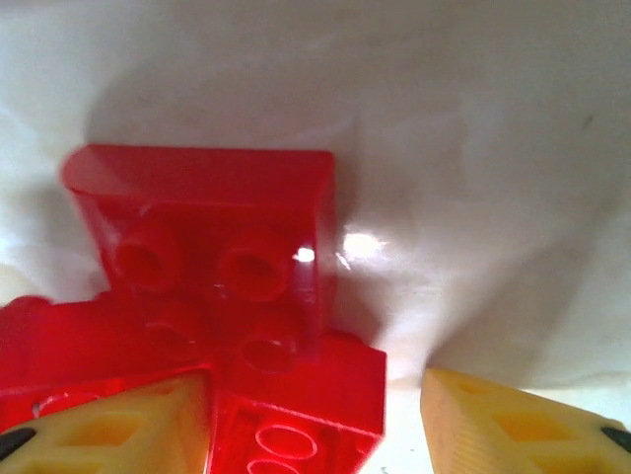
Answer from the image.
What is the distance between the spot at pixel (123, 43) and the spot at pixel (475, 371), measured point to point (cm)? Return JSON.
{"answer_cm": 9.6}
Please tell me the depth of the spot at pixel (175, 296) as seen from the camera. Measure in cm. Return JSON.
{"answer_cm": 6.1}
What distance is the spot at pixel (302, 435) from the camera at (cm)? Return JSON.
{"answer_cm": 7.7}
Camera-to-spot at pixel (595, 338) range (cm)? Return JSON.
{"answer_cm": 7.8}
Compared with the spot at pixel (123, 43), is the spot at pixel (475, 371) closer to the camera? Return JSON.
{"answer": false}
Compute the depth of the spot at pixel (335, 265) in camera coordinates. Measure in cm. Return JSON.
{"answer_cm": 7.7}
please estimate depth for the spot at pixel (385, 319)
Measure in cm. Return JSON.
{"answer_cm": 8.5}
